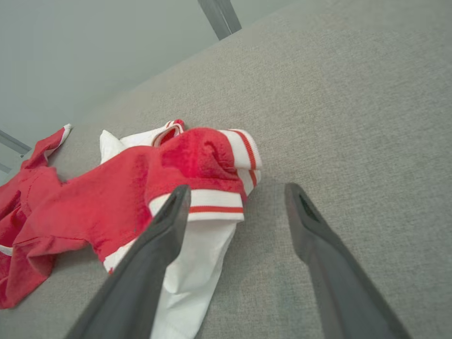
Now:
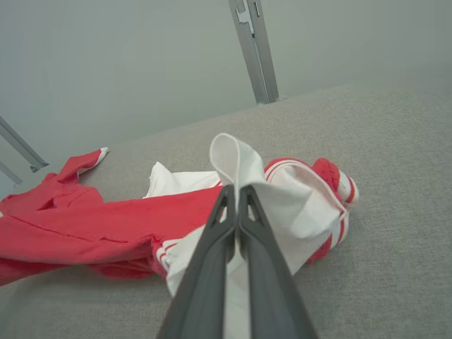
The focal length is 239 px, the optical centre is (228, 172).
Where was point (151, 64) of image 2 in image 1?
[97, 22]
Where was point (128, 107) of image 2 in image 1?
[90, 75]
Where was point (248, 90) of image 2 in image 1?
[207, 29]
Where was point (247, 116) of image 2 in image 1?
[193, 61]
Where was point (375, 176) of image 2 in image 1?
[304, 103]
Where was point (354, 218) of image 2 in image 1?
[278, 153]
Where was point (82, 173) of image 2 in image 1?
[49, 154]
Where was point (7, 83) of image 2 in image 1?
out of view
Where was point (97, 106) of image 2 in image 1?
[59, 81]
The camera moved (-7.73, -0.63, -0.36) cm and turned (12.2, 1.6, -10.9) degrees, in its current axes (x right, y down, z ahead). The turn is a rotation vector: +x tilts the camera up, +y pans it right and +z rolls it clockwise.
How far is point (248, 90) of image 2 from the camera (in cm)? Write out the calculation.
In image 1: (207, 29)
Lens distortion: small
Corrected for the turn = (207, 29) rotated by (-12.2, -1.6, 10.9) degrees = (223, 89)
Shift in x = 223 - 248 = -25 px
Pixels from centre = 223 - 228 = -5 px
Depth = (focal length * move right - pixels from centre * move ahead) / shift = (239 * (-7.73) - (-5) * (-0.36)) / (-25) = (-1847.47 - 1.8) / (-25) = -1849.27 / (-25) = 74.0 cm
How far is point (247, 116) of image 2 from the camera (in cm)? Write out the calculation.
In image 1: (193, 61)
Lens distortion: small
Corrected for the turn = (193, 61) rotated by (-12.2, -1.6, 10.9) degrees = (205, 113)
Shift in x = 205 - 247 = -42 px
Pixels from centre = 205 - 228 = -23 px
Depth = (focal length * move right - pixels from centre * move ahead) / shift = (239 * (-7.73) - (-23) * (-0.36)) / (-42) = (-1847.47 - 8.28) / (-42) = -1855.75 / (-42) = 44.2 cm
